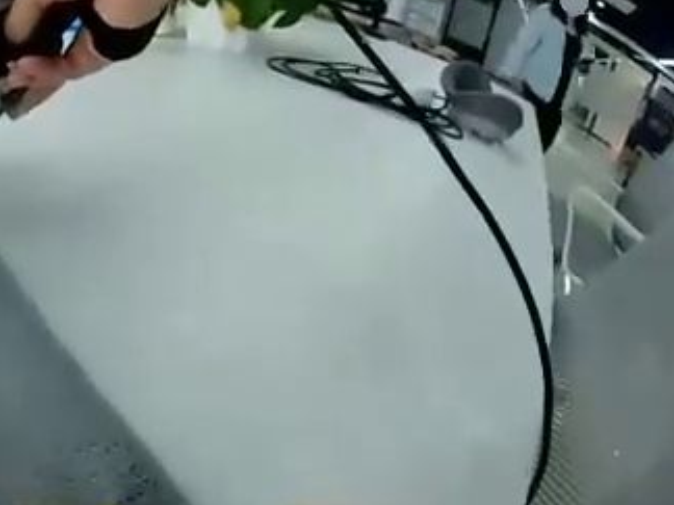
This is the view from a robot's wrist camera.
the table at (271, 289) depth value - 22.2 cm.
the spot at (244, 117) to the table at (271, 289) straight line - 25.9 cm.
camera depth of the spot at (462, 271) - 30.3 cm.
line length the spot at (73, 454) to the spot at (136, 269) - 10.5 cm.
the spot at (485, 32) observed depth - 548.4 cm.
the spot at (244, 117)/the spot at (130, 373) closer to camera - The spot at (130, 373).
